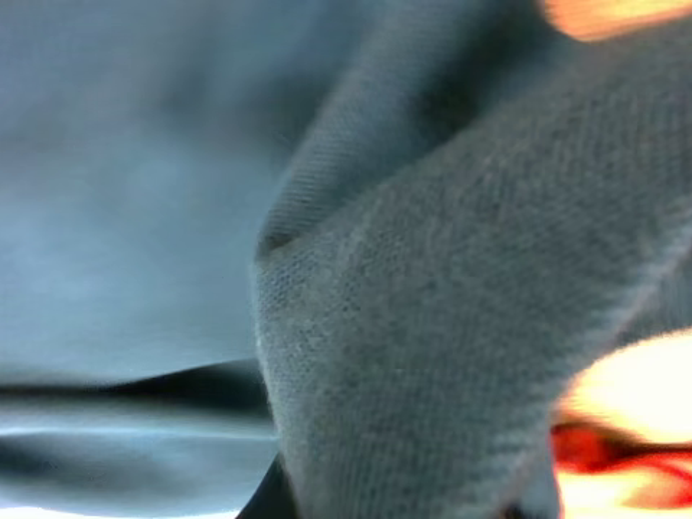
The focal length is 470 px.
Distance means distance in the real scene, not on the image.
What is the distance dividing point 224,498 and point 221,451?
1.10 inches

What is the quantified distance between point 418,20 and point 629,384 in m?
0.14

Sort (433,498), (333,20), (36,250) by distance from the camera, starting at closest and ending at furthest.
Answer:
(433,498) → (333,20) → (36,250)

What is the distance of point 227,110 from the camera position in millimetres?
121

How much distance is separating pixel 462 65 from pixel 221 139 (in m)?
0.06

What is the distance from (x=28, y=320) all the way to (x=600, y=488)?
0.20 metres

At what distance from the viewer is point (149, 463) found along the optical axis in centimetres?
17.3

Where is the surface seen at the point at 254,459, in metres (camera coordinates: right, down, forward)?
(-0.033, 0.072, 0.169)

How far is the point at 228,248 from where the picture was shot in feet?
0.44

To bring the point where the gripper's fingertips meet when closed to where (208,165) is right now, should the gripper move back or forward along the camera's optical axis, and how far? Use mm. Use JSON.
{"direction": "forward", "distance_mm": 30}

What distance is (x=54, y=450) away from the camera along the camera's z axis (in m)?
0.17

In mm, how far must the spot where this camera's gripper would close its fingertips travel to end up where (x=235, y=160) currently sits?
74

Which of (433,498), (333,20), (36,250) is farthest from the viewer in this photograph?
(36,250)

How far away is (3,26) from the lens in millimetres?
109

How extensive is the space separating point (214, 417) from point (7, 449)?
0.289ft

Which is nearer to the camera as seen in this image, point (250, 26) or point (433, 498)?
point (433, 498)

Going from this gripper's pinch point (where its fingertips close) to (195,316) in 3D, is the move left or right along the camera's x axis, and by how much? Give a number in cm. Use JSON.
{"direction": "left", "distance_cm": 4.7}

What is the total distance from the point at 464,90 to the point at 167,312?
4.12 inches

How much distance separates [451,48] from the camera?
108 millimetres

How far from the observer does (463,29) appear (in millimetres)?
109

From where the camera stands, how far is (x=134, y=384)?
0.16 m

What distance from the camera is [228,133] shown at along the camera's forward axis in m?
0.12

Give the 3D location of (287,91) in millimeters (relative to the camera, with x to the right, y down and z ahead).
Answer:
(-15, -43, 119)

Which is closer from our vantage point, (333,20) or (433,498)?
(433,498)

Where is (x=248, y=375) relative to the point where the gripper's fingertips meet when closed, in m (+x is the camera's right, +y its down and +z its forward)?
(-0.034, 0.004, 0.062)

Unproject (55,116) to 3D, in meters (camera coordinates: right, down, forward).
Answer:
(-0.072, -0.036, 0.117)
